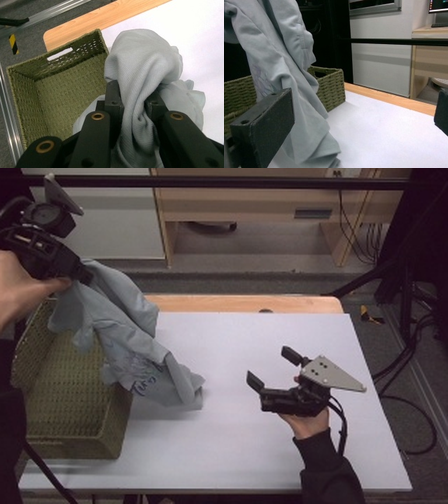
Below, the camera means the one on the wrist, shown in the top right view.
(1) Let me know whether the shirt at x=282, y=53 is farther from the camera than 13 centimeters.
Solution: yes
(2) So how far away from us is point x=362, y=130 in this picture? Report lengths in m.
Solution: That's 0.391 meters.
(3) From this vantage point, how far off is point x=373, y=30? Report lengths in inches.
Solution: Its depth is about 61.8 inches.
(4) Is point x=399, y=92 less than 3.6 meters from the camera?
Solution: yes
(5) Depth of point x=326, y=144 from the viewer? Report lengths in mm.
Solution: Around 291 millimeters.
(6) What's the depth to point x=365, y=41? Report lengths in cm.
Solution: Point x=365, y=41 sits about 134.2 centimeters away.
